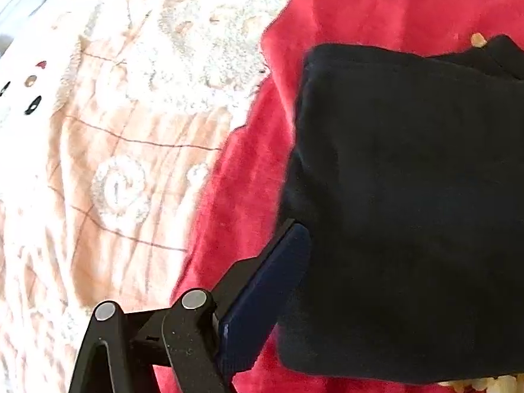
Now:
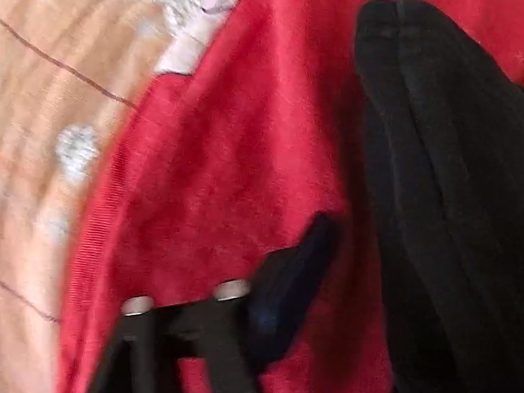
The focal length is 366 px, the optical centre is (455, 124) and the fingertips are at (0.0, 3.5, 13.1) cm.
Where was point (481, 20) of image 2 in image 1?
[406, 31]
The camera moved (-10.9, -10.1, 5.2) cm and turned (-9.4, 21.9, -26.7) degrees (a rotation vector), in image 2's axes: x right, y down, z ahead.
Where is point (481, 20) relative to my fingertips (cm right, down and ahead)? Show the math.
Same point in image 1: (406, 31)
Lens distortion: small
Without the rotation = (406, 31) rotated by (9.4, -21.9, 26.7) degrees = (320, -100)
Disparity in x = 320 − 481 = -161 px
Pixels from centre = 320 − 455 = -135 px
Depth = (focal length × move right − pixels from centre × move ahead) / disparity = (366 × (-10.9) − (-135) × 5.2) / (-161) = (-3989.4 − (-702)) / (-161) = -3287.4 / (-161) = 20.4 cm
Right of the camera ≈ 1.5 cm
Down from the camera ≈ -6.0 cm
From the fingertips = (right, down, depth) − fingertips = (1.5, -6.0, 20.4) − (0.0, 3.5, 13.1) = (1.5, -9.5, 7.3) cm
Would closing now pinch that exact spot? no
